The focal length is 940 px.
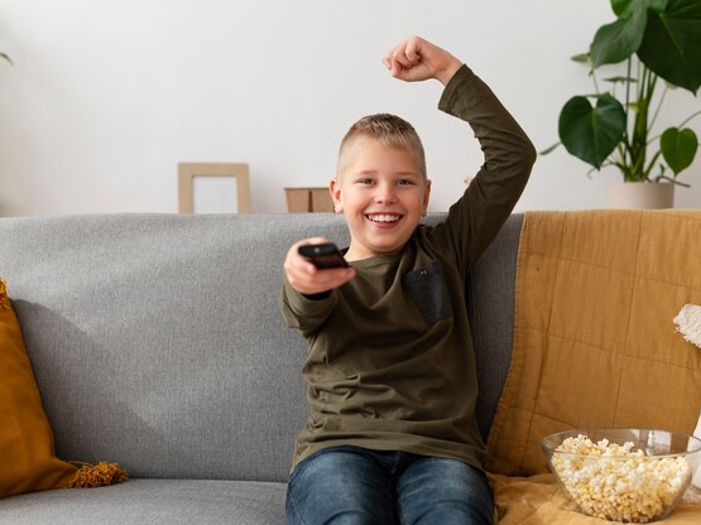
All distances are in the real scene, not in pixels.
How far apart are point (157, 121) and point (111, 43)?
0.97 feet

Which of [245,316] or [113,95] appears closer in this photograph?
[245,316]

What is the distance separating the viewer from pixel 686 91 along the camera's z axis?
304cm

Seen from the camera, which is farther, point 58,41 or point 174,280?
point 58,41

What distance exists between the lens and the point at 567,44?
303 cm

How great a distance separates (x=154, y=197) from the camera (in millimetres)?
3125

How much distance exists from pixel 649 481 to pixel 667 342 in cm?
40

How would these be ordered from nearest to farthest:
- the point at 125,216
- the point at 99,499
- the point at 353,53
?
the point at 99,499
the point at 125,216
the point at 353,53

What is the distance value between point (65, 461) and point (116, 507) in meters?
0.30

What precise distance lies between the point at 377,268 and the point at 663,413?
585 millimetres

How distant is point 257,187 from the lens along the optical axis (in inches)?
122

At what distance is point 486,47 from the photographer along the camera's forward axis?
3.02 metres

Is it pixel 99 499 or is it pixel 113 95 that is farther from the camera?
pixel 113 95

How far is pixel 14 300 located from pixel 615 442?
3.89 feet

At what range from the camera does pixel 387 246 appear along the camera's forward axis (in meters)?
1.67

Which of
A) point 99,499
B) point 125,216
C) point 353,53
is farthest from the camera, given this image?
point 353,53

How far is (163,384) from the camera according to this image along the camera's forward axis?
1845 millimetres

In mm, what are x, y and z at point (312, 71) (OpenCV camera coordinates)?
(-123, -621, 3061)

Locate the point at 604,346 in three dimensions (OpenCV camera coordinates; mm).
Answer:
(475, 157, 1763)

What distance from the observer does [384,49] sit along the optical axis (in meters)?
3.04

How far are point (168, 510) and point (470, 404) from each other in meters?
0.54

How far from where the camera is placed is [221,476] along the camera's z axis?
5.94 feet

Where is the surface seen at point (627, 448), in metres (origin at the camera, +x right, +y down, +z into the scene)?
(0.45, 0.30, 1.52)
